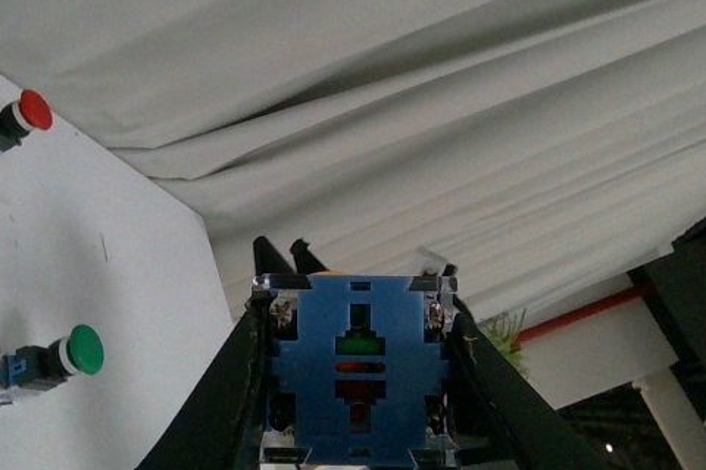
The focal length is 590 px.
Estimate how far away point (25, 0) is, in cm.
50.7
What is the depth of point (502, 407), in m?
0.07
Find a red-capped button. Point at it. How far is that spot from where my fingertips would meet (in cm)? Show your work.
Where the fingertips would meet: at (346, 311), depth: about 10.2 cm
Red-capped button: at (34, 107), depth: about 49.2 cm
Forward = object depth - fingertip depth = 49.2 - 10.2 = 39.0 cm
Right of the fingertips: about -22.9 cm
Down from the fingertips: about -8.9 cm
Total distance = sqrt(forward^2 + right^2 + down^2) = sqrt(39.0^2 + (-22.9)^2 + (-8.9)^2) = 46.1 cm
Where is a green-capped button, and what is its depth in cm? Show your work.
Location: (86, 350)
Edges: (86, 325), (86, 372)
Apparent size = 372 - 325 = 47 px
Actual size: about 3.4 cm
Depth = focal length * actual size / apparent size = 590 * 3.4 / 47 = 42.7 cm
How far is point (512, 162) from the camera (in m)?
1.13
